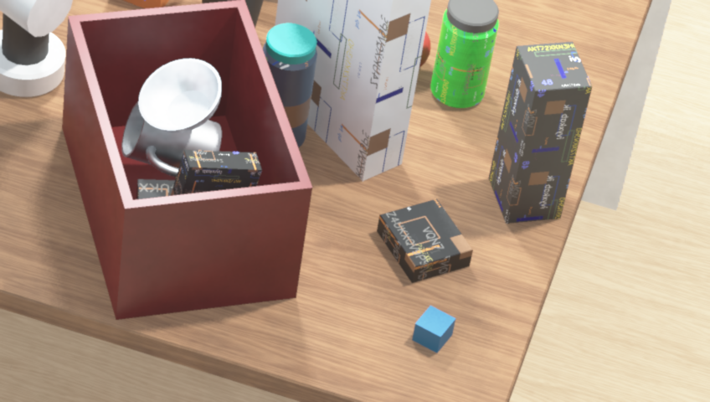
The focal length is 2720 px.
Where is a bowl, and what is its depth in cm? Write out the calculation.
Pixel: (180, 95)
Opposite edges: (140, 95), (220, 95)
Size in the image = 220 - 140 = 80 px
True size ≈ 8.9 cm
Depth = focal length · true size / size in the image = 2720 · 8.9 / 80 = 302.6 cm
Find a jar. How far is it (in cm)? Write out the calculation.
Pixel: (465, 52)
Opposite edges: (438, 47), (491, 57)
Size in the image = √((491 - 438)² + (57 - 47)²) = 54 px
True size ≈ 6.3 cm
Depth = focal length · true size / size in the image = 2720 · 6.3 / 54 = 317.3 cm
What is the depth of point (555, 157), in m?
3.02
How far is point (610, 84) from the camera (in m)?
3.27
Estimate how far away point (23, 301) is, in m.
2.92
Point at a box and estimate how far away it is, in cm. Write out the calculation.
Pixel: (424, 240)
Opposite edges: (403, 208), (446, 272)
Size in the image = √((446 - 403)² + (272 - 208)²) = 77 px
True size ≈ 9.0 cm
Depth = focal length · true size / size in the image = 2720 · 9.0 / 77 = 317.9 cm
